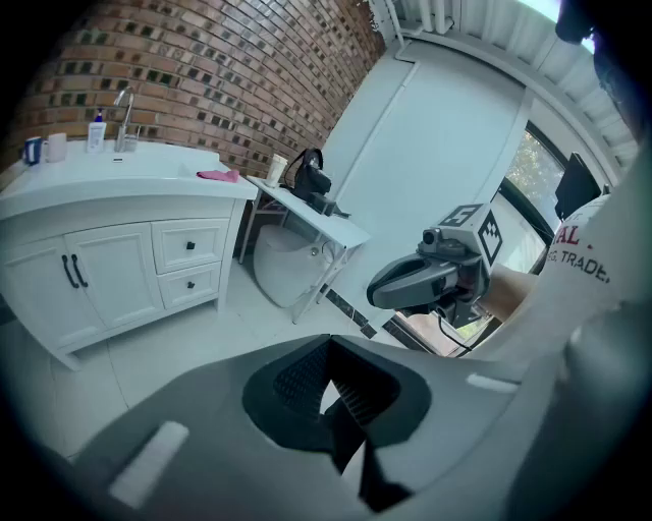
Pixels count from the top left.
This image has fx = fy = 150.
From where the picture was taken, the spot at (322, 241) is about 101 centimeters away.
In this image, the depth of the spot at (280, 301) is roughly 117 centimeters.
The depth of the spot at (377, 219) is 131 centimeters.
Relative to the camera, the spot at (430, 167) sits at a depth of 105 centimeters.
Measured from the camera, the spot at (275, 323) sits behind the spot at (192, 325) by 36 centimeters.
Measured from the camera, the spot at (351, 287) is 148 centimeters away.
